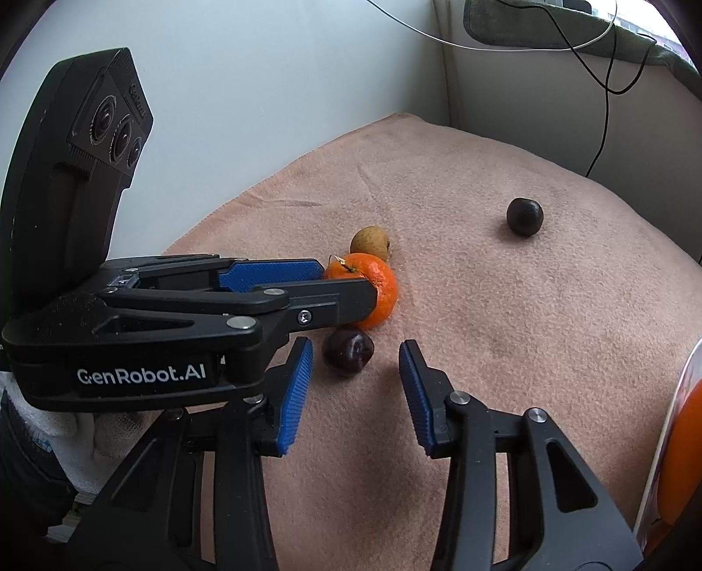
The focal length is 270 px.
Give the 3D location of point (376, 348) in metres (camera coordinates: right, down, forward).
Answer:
(0.012, 0.037, 0.136)

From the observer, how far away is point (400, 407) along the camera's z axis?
0.369 ft

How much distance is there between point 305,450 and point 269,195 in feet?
0.752

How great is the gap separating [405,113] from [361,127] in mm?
75

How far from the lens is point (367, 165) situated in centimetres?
25.2

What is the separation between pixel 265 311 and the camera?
0.251 feet

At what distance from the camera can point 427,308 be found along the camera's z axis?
14.5 centimetres

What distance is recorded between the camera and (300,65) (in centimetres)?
21.5

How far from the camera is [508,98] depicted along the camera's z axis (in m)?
0.288

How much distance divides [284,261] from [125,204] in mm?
182

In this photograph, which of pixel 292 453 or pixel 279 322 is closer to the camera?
pixel 279 322

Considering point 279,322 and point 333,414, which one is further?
point 333,414

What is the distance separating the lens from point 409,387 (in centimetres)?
9.6

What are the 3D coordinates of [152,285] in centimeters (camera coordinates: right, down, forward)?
(-9.3, 0.4, 10.1)

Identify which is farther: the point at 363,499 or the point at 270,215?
the point at 270,215

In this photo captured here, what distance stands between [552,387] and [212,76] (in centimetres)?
33.1

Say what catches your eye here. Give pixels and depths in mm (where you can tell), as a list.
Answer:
- dark plum (348,352): 119 mm
- mandarin (381,289)

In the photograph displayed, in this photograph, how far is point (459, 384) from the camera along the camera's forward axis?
11.3 cm
